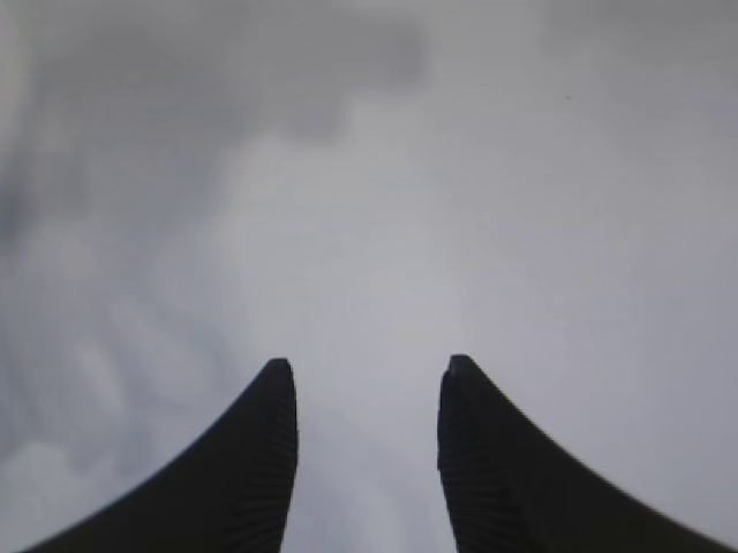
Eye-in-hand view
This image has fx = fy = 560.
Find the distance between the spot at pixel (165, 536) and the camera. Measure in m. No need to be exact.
That's 0.06 m.
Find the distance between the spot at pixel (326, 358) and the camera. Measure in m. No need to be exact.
That's 0.28 m.
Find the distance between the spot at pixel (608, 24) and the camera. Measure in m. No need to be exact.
That's 0.25 m.
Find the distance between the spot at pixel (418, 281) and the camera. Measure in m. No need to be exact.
That's 0.27 m.
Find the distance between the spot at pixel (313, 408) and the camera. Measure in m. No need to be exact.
That's 0.28 m.
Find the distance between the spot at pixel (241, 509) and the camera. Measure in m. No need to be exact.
That's 0.07 m.
